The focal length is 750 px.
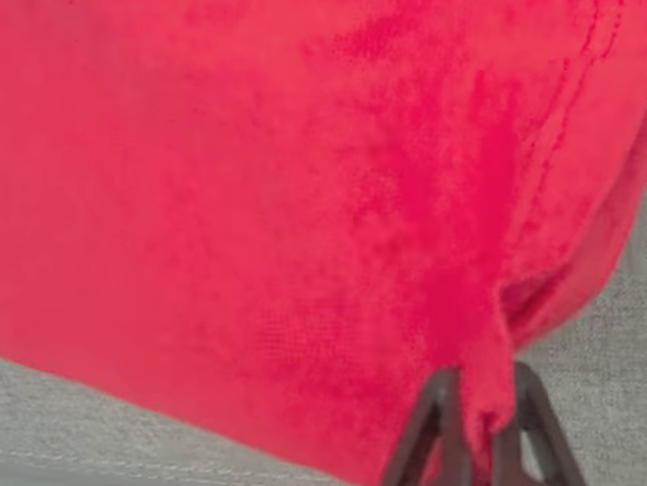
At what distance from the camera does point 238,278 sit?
0.180 meters

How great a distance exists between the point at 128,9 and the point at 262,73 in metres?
0.034

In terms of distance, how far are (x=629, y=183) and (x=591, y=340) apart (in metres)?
0.037

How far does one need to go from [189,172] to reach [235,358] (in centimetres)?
4.4

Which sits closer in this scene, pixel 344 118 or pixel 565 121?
pixel 565 121

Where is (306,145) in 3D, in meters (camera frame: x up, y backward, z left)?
(0.021, -0.170, 0.003)

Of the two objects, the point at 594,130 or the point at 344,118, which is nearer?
the point at 594,130

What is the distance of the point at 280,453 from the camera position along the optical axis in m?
0.186

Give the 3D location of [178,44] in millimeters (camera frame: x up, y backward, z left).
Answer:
(43, -177, 30)

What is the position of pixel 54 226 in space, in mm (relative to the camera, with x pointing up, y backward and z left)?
(3, -199, 65)

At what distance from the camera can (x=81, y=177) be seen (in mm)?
194

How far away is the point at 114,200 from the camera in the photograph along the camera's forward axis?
0.190 metres

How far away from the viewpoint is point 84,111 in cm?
19.2

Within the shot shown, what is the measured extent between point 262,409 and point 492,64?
9.6 cm

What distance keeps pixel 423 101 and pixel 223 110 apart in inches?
1.81

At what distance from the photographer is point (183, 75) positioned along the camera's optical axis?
6.99 inches

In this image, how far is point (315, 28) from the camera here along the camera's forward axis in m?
0.166

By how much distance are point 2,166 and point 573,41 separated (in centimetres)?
14.2

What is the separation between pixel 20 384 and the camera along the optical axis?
23.2cm

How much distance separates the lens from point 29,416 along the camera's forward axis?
234mm
